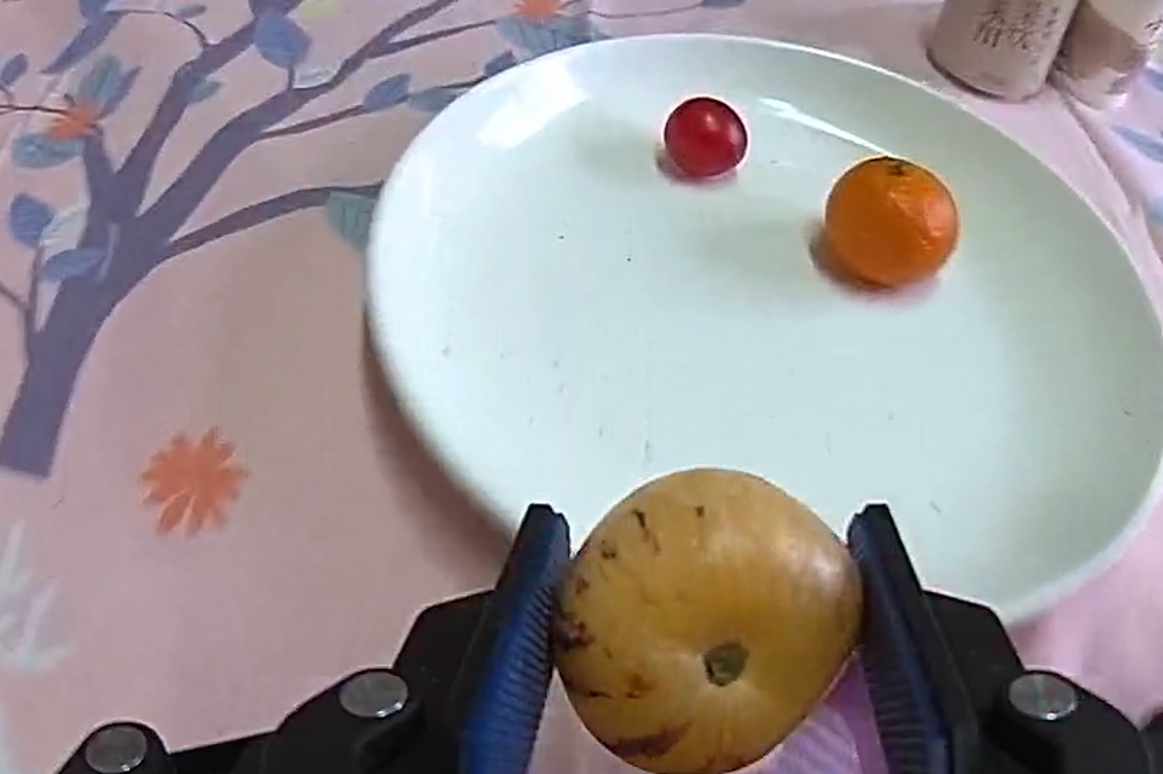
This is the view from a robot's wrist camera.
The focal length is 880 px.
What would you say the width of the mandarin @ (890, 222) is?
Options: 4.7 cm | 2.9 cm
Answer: 4.7 cm
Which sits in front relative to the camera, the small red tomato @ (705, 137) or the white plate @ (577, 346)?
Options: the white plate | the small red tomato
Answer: the white plate
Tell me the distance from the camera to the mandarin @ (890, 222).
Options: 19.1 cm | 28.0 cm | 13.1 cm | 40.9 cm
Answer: 28.0 cm
